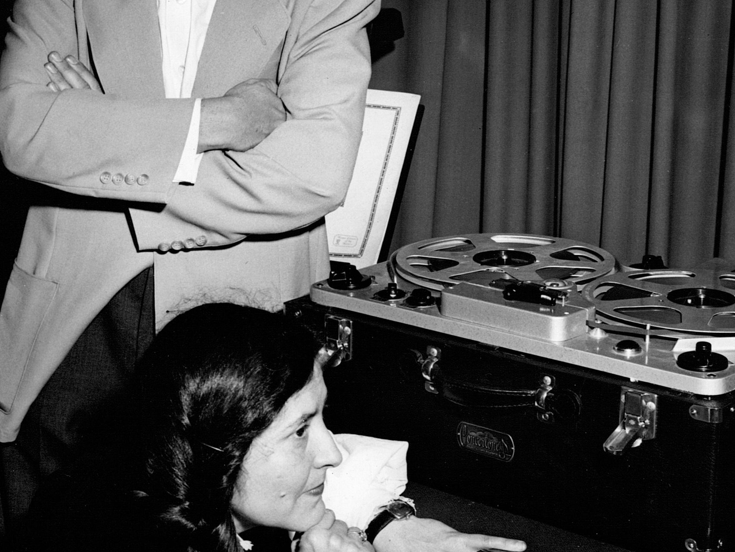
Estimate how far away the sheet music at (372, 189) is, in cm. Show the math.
Endpoints: (394, 91), (346, 262)
Actual size ~ 37.0 cm
Size in the image = sqrt((394 - 346)**2 + (262 - 91)**2) = 178 px
Focal length ~ 1160 px
Distance from the camera = focal length * actual size / size in the image = 1160 * 37.0 / 178 = 241.1 cm
